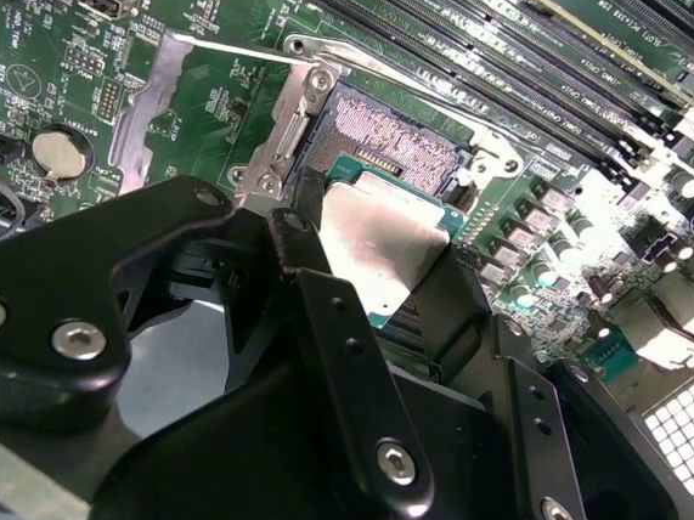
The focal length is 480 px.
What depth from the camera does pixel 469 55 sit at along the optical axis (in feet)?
0.55

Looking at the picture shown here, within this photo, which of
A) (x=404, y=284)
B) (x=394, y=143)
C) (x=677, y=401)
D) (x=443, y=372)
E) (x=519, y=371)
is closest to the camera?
(x=519, y=371)

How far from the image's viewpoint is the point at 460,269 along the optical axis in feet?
0.47

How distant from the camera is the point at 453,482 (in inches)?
2.96

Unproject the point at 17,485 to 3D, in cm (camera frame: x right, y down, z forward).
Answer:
(-3.9, 2.7, 5.6)

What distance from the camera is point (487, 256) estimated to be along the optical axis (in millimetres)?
217

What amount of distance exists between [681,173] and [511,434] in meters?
0.17

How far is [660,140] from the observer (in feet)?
0.57

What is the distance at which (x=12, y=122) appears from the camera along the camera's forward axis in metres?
0.19

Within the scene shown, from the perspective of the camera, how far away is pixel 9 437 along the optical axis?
0.189ft

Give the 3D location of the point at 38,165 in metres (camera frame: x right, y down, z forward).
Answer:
(-0.127, -0.039, 0.195)

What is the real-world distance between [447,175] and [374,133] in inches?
1.37

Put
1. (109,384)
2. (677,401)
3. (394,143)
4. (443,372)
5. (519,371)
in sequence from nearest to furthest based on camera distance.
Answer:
(109,384) → (519,371) → (443,372) → (394,143) → (677,401)

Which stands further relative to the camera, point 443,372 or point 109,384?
point 443,372

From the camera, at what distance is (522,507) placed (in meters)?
0.07

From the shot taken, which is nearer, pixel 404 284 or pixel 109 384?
pixel 109 384

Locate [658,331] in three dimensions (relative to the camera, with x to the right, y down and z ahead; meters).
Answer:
(0.135, 0.031, 0.207)

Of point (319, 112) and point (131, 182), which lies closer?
point (131, 182)

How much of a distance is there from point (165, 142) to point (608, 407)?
0.571 ft

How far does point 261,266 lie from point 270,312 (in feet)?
0.05

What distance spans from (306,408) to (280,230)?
4.8 cm

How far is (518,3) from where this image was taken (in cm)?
15.7

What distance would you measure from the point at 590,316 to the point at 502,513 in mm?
191
